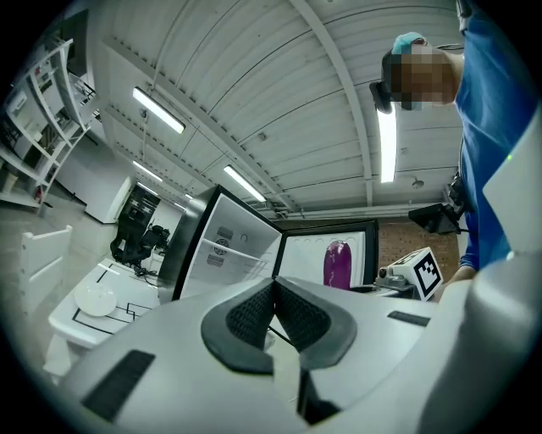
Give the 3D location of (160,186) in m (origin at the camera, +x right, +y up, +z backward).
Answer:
(-4.218, 1.094, -3.869)

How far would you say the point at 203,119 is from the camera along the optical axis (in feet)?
5.487

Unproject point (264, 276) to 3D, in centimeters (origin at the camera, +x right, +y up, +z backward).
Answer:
(-4.1, -30.2, -59.3)

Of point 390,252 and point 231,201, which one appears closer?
point 231,201

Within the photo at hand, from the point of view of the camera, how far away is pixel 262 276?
60.2 cm

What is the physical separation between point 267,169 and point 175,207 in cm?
404.9

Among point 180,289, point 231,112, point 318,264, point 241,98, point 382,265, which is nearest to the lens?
point 180,289

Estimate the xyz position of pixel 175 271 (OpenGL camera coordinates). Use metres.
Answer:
(-0.293, -0.170, -0.315)

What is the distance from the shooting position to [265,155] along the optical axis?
2.377 m

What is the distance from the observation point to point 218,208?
20.45 inches

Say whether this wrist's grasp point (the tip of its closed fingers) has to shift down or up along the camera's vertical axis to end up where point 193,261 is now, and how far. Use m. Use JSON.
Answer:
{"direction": "down", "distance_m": 0.080}

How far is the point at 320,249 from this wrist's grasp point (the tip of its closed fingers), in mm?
400

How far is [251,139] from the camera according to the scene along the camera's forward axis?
82.28 inches

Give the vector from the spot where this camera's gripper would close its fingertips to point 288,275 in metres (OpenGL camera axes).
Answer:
(0.057, -0.200, -0.403)

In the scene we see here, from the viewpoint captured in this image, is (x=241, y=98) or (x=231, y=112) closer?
(x=241, y=98)

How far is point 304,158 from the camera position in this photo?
2.197 metres

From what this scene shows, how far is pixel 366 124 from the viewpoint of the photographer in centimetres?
129.4

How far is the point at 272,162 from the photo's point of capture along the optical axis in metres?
2.513

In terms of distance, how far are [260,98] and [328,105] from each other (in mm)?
901

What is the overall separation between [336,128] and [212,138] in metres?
2.248

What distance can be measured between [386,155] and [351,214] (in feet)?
5.271

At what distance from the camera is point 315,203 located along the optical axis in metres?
3.468

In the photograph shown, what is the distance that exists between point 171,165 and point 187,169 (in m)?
0.675

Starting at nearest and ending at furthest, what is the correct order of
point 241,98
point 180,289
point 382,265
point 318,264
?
point 180,289
point 318,264
point 241,98
point 382,265

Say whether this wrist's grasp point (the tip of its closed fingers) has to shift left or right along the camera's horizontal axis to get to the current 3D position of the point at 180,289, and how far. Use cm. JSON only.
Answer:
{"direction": "left", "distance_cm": 26.5}

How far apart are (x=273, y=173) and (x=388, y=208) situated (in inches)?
100.83

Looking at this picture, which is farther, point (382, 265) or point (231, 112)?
point (382, 265)
